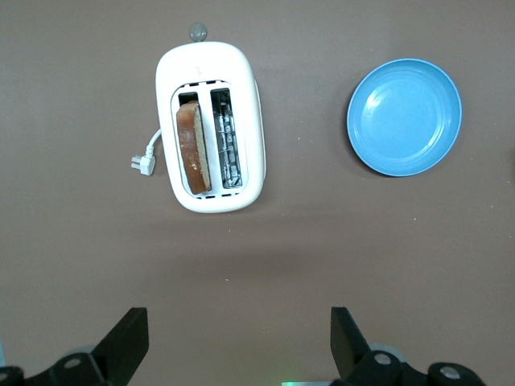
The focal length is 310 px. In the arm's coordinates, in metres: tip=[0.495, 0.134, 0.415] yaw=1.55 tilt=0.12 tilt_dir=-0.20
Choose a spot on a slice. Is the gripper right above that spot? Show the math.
Slice: pixel (190, 132)
Spot straight below the gripper: (259, 183)
Error right in the image ≈ -0.067 m
Error up in the image ≈ 0.095 m
Image right, in the arm's axes = (cos(yaw), sin(yaw)) = (cos(1.55), sin(1.55)) = (0.021, 1.000)
Image up, in the arm's axes = (-sin(yaw), cos(yaw)) = (-1.000, 0.021)
Move = error right × image right + error up × image up = -0.067 × (0.021, 1.000) + 0.095 × (-1.000, 0.021) = (-0.096, -0.065) m
New position = tip + move = (0.495, 0.134) + (-0.096, -0.065) = (0.399, 0.069) m
Length of the move = √((-0.096)² + (-0.065)²) = 0.116 m
Lined up (within 0.02 m)? 0.116 ≥ 0.02, so no
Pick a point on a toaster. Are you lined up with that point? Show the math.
Toaster: pixel (206, 74)
Spot straight below the gripper: (259, 183)
Error right in the image ≈ -0.059 m
Error up in the image ≈ 0.166 m
Image right, in the arm's axes = (cos(yaw), sin(yaw)) = (cos(1.55), sin(1.55)) = (0.021, 1.000)
Image up, in the arm's axes = (-sin(yaw), cos(yaw)) = (-1.000, 0.021)
Move = error right × image right + error up × image up = -0.059 × (0.021, 1.000) + 0.166 × (-1.000, 0.021) = (-0.167, -0.056) m
New position = tip + move = (0.495, 0.134) + (-0.167, -0.056) = (0.328, 0.078) m
Length of the move = √((-0.167)² + (-0.056)²) = 0.176 m
Lined up (within 0.02 m)? 0.176 ≥ 0.02, so no
